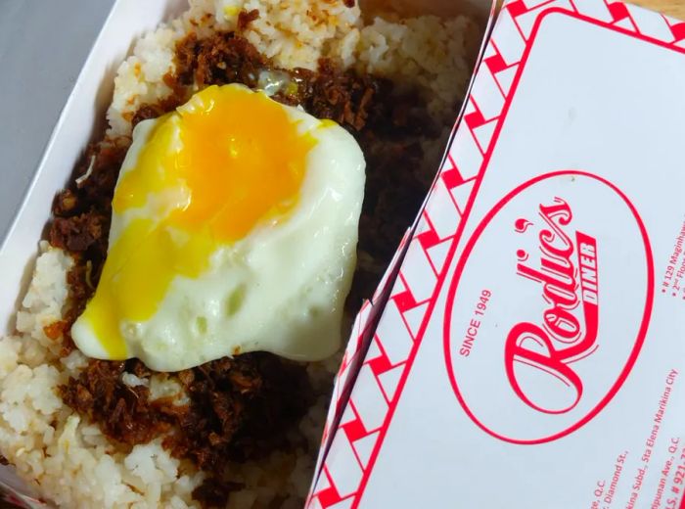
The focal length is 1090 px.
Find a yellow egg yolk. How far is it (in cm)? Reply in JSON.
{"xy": [196, 199], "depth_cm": 31.1}
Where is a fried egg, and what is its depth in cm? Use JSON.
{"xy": [227, 237], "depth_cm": 30.5}
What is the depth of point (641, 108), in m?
0.302
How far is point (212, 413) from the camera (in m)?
0.322
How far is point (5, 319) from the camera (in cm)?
32.1
